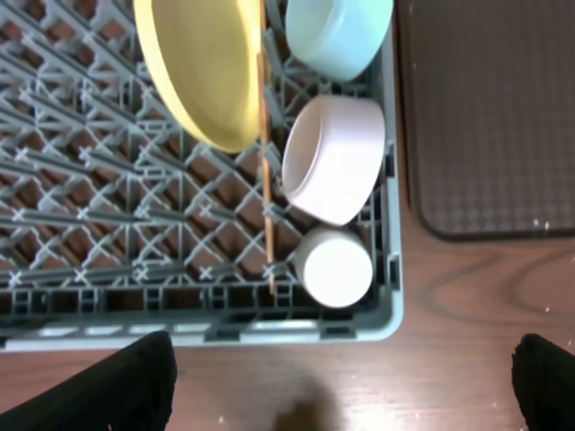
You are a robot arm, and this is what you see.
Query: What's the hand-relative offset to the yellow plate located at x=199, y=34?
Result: left: 123 mm; up: 67 mm; forward: 291 mm
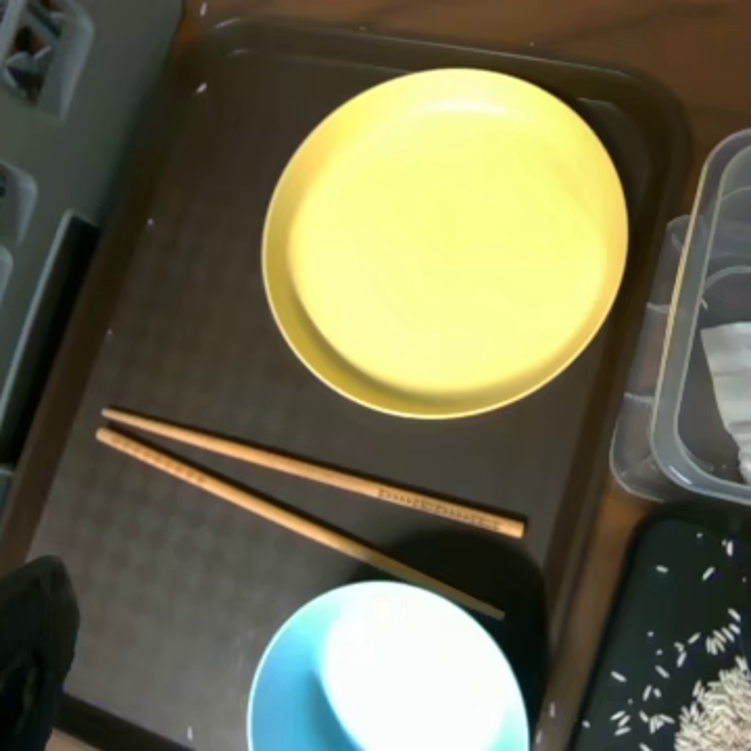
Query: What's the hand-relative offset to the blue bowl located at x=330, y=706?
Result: left: 35 mm; down: 211 mm; forward: 158 mm
